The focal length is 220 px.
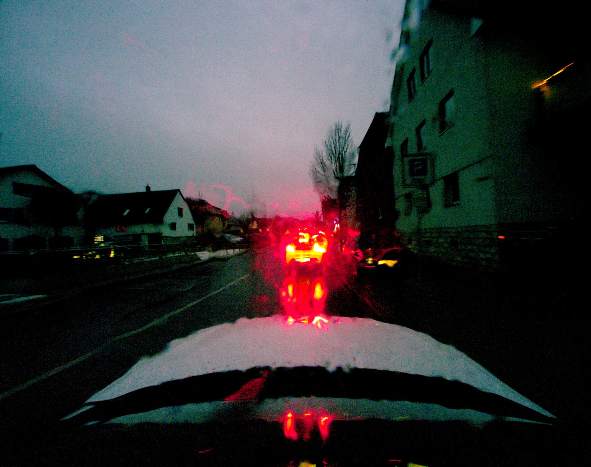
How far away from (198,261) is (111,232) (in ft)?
100

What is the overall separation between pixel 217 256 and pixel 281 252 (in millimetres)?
8344

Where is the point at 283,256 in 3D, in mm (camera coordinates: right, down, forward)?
(-715, 1030, 9531)

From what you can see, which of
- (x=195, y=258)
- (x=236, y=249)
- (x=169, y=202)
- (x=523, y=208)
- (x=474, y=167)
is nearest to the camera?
(x=523, y=208)

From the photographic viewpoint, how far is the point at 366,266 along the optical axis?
290 inches

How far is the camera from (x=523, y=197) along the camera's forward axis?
20.1 ft

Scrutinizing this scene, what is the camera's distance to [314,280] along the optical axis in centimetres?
939

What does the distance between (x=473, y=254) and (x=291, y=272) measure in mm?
6423

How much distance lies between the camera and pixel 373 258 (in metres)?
7.34

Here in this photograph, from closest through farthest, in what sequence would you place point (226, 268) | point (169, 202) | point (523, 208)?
1. point (523, 208)
2. point (226, 268)
3. point (169, 202)

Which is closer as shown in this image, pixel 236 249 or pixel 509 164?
pixel 509 164

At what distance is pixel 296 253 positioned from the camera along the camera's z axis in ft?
31.4

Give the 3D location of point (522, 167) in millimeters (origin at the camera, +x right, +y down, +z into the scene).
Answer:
(6192, -1759, 6143)

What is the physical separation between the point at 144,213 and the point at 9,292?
32015mm

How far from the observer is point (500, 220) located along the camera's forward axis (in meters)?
6.19

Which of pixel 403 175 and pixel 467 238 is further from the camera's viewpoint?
pixel 467 238

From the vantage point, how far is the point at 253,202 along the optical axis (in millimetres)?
29941

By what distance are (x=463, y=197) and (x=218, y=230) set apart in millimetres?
55972

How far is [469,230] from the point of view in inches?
287

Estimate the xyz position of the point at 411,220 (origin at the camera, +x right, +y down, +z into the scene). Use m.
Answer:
(5.93, -0.60, 11.69)

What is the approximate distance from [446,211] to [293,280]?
6658 mm

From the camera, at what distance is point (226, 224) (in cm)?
6532

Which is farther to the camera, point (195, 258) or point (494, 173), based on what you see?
point (195, 258)
